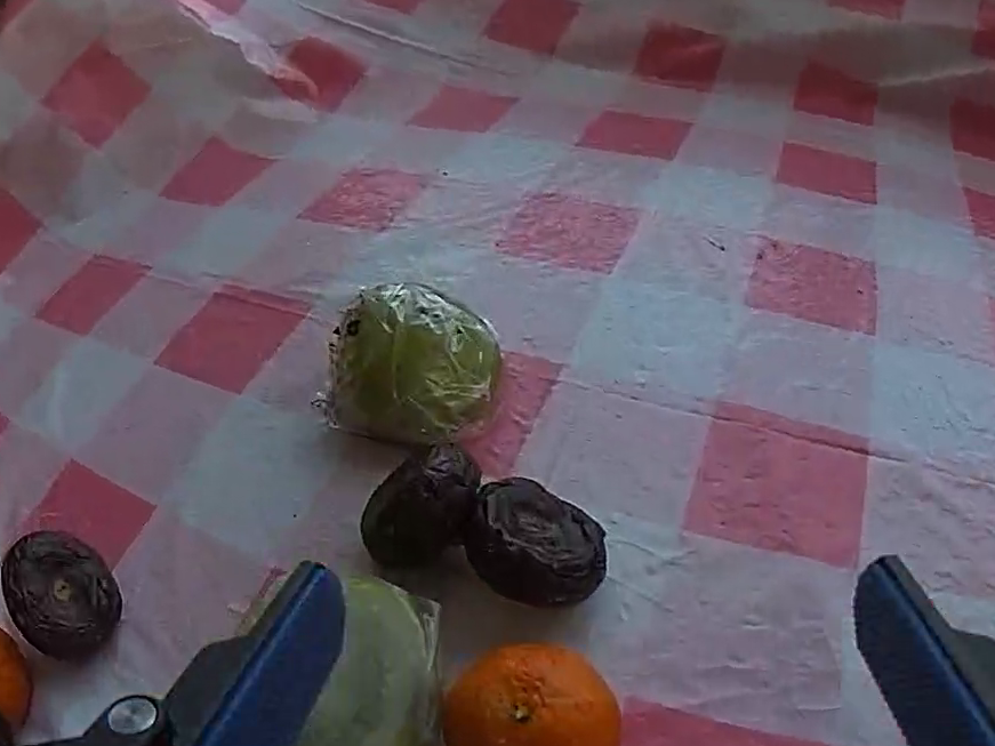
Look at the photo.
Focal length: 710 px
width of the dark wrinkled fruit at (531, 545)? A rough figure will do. 4 centimetres
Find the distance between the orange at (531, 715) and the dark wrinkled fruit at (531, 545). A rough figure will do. About 5 centimetres, straight-line.
